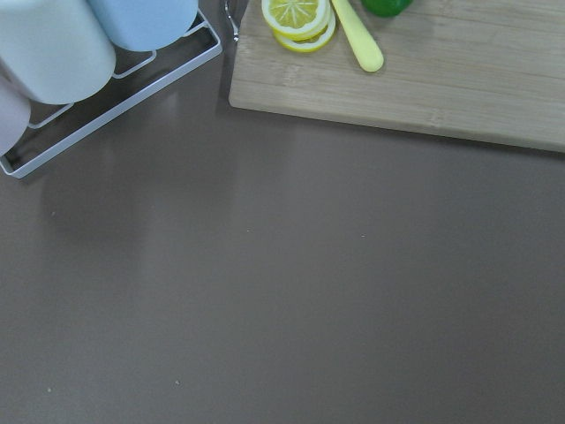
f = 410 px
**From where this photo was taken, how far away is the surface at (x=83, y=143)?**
0.376 m

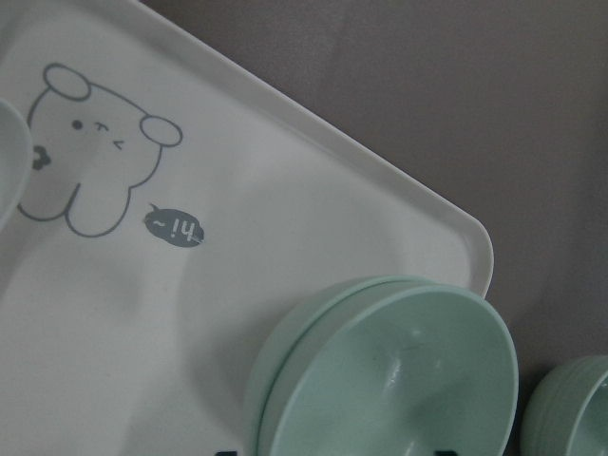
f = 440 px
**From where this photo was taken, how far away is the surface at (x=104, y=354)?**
0.197 m

